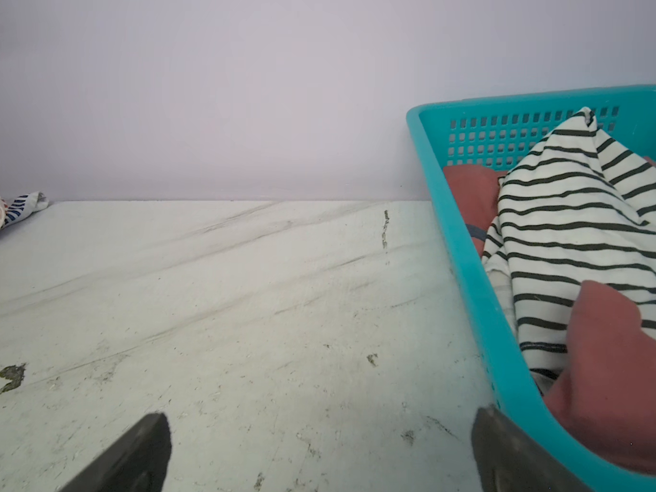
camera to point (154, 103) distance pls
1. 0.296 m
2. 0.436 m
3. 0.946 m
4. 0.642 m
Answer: 2
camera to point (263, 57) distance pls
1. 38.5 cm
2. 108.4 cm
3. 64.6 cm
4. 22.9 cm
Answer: 1
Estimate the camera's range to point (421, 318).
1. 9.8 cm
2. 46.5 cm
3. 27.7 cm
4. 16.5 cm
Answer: 3
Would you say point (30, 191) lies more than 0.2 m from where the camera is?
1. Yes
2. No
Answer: 1
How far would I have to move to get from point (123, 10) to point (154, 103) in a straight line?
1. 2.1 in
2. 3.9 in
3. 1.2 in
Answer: 2
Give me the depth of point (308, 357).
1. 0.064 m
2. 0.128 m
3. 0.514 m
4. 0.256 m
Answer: 4
